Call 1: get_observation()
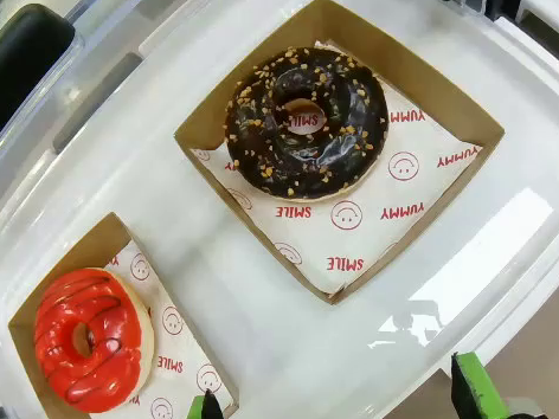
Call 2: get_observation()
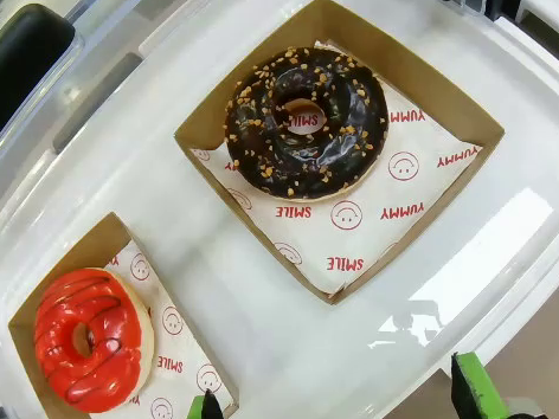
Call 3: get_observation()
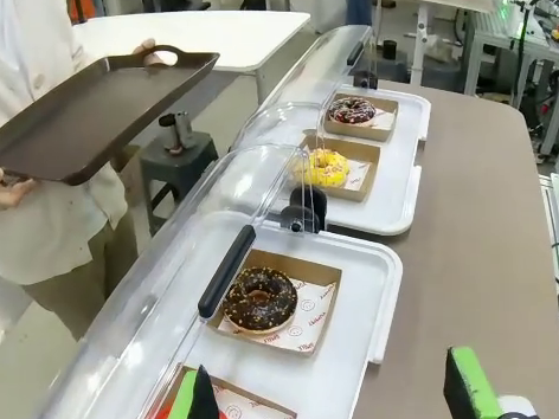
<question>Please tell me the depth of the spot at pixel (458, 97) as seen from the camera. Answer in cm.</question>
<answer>approximately 94.4 centimeters</answer>
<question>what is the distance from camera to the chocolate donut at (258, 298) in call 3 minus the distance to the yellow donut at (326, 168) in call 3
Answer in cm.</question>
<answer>approximately -18.0 centimeters</answer>
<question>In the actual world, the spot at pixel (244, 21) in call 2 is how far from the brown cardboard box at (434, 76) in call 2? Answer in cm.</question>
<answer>approximately 14.1 centimeters</answer>
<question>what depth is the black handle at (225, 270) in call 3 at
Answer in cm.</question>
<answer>approximately 33.2 centimeters</answer>
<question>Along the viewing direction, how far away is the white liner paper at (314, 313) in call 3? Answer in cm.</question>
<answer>approximately 51.8 centimeters</answer>
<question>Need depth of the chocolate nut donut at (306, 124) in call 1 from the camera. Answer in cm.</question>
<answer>approximately 23.9 centimeters</answer>
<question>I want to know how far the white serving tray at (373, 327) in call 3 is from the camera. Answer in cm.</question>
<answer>approximately 49.9 centimeters</answer>
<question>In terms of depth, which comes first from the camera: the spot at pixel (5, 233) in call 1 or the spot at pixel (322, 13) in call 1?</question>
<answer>the spot at pixel (322, 13) in call 1</answer>
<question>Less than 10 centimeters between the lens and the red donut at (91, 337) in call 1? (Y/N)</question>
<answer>N</answer>
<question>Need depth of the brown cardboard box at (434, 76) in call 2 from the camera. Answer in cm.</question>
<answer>approximately 22.2 centimeters</answer>
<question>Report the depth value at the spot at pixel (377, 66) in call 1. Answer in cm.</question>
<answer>approximately 24.8 centimeters</answer>
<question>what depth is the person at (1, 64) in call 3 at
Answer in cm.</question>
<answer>approximately 48.8 centimeters</answer>
